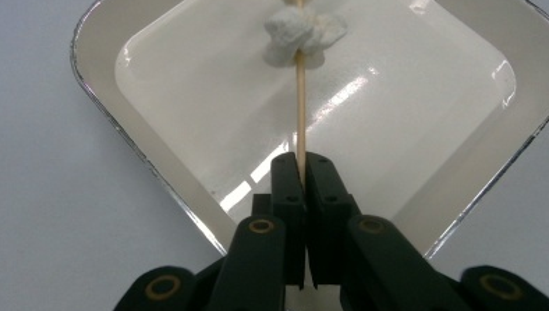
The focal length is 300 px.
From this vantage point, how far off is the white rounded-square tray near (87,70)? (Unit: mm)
112
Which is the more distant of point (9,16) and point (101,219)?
point (9,16)
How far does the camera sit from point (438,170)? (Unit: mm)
119
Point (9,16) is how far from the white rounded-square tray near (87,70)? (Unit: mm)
67
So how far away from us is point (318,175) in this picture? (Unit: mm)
87
